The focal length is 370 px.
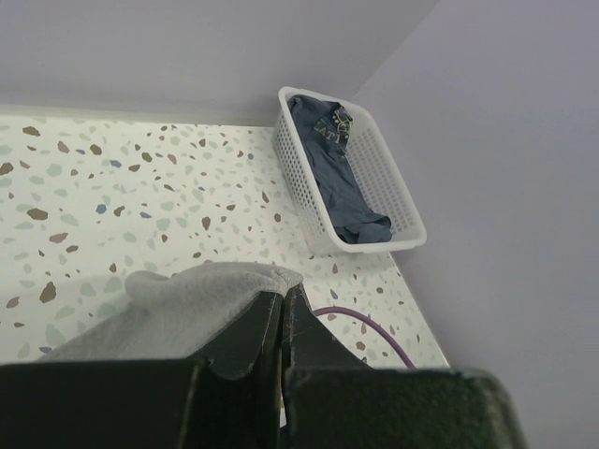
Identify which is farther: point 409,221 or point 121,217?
point 409,221

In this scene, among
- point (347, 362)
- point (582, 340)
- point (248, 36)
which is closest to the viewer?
point (347, 362)

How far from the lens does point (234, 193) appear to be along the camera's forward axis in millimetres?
638

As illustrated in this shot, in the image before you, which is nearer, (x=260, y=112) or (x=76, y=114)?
(x=76, y=114)

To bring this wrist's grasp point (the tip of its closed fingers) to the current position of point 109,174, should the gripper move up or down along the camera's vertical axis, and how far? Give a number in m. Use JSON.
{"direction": "up", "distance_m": 0.101}

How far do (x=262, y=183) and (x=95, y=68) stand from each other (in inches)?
12.33

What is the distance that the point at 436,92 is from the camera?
73.8cm

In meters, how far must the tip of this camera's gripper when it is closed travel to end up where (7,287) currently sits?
0.402

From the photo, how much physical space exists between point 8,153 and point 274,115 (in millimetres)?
488

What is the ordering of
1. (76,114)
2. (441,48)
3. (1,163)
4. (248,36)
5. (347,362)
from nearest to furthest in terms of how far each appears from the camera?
(347,362) → (1,163) → (76,114) → (248,36) → (441,48)

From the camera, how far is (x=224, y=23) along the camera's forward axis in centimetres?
53.6

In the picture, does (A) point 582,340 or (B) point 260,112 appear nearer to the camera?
(A) point 582,340

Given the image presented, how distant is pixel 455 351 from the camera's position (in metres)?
0.789

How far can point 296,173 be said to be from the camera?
2.208 ft

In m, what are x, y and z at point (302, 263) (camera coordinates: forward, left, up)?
(0.652, 0.005, -0.064)

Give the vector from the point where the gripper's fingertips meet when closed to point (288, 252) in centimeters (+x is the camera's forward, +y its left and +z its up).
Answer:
(49.6, 2.1, -1.9)

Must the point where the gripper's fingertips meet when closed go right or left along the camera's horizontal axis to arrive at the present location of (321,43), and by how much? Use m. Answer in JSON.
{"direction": "right", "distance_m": 0.038}

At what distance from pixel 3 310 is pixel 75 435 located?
1.539 feet

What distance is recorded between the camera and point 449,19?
0.697m

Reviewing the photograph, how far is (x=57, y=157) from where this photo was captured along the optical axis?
48.9 cm

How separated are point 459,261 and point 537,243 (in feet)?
0.494

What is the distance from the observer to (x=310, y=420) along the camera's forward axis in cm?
3.0

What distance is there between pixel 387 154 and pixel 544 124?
29.0 centimetres

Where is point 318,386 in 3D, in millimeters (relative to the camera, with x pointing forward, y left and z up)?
(32, -1, -14)

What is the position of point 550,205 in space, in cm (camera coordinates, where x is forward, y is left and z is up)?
(62.6, -42.6, 3.9)

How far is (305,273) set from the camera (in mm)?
645

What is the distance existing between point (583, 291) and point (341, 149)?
0.514 m
